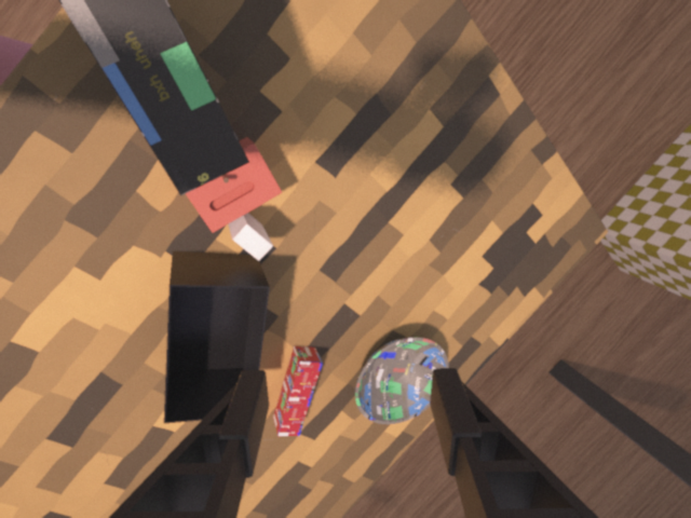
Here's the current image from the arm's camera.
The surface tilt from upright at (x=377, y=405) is 43°.
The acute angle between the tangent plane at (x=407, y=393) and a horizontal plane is 43°.
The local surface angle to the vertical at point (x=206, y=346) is 90°.
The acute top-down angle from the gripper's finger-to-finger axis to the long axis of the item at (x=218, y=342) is 79°.
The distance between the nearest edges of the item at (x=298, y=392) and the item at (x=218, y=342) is 2 inches.
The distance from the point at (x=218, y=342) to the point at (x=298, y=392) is 5 inches.
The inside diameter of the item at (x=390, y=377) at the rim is 5 inches.
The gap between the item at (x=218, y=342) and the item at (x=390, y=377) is 6 inches.
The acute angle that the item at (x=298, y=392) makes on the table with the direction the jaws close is 72°.
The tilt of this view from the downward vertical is 29°.
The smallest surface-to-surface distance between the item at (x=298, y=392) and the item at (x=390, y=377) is 2 inches.
